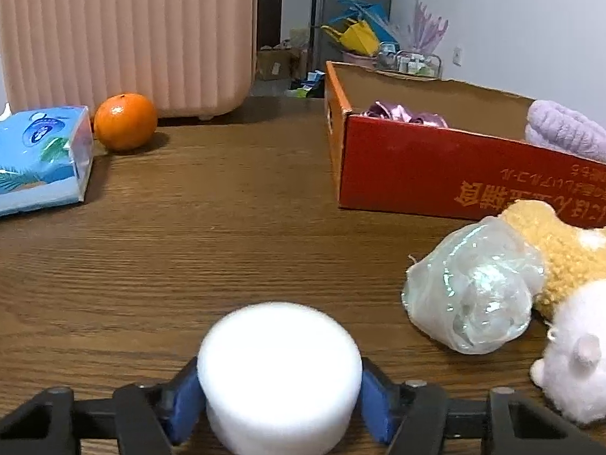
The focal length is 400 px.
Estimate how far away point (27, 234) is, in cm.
25.2
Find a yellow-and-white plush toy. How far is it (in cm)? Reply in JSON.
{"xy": [587, 294], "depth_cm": 15.9}
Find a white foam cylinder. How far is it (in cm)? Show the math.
Location: (280, 370)
Opposite edges: (206, 397), (361, 371)
Span in the image = sqrt((361 - 206)^2 + (397 - 371)^2) = 157 px
Physical span: about 5.2 cm
Depth = focal length * physical span / span in the image = 400 * 5.2 / 157 = 13.2 cm
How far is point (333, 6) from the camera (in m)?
2.400
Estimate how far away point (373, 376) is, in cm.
12.7
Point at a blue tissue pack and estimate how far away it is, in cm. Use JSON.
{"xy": [26, 161], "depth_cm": 24.8}
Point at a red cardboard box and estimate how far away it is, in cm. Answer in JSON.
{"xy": [471, 169], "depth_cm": 25.7}
